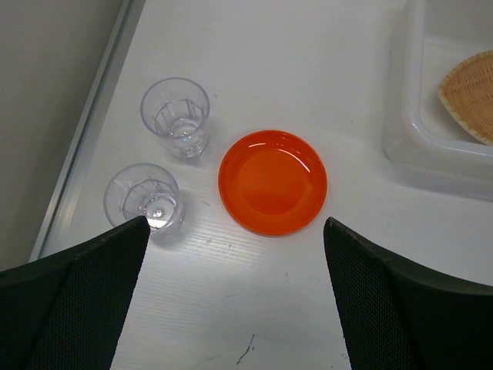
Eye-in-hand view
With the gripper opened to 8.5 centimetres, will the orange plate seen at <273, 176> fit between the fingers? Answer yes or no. No.
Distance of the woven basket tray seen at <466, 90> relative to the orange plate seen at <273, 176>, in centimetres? Around 34.2 centimetres.
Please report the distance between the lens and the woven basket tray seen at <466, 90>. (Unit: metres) Around 0.473 metres.
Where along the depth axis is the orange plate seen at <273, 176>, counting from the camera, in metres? Around 0.432 metres.
